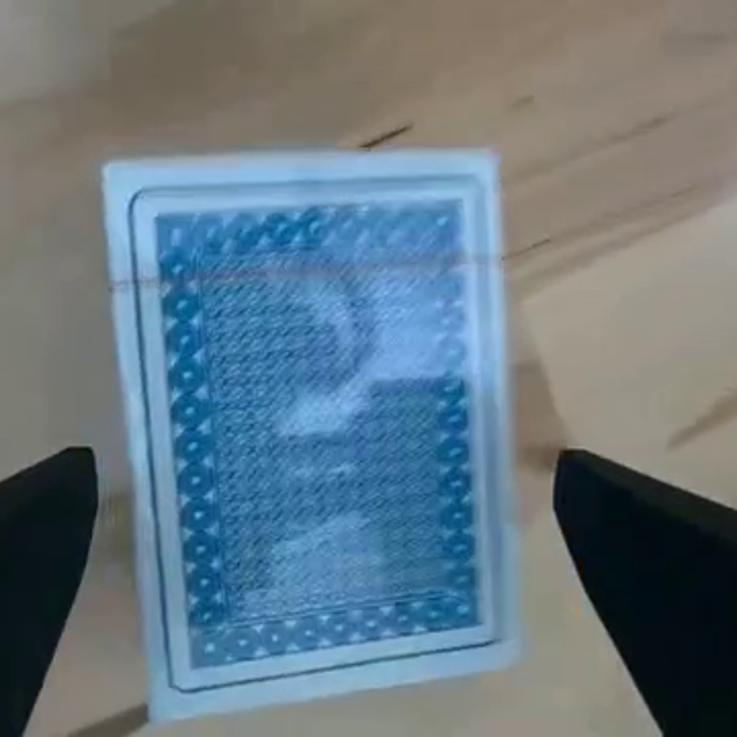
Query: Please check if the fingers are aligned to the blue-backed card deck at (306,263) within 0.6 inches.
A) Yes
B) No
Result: B) No
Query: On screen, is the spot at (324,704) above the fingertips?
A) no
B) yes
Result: A) no
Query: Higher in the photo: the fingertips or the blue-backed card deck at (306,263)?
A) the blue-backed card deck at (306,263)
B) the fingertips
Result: A) the blue-backed card deck at (306,263)
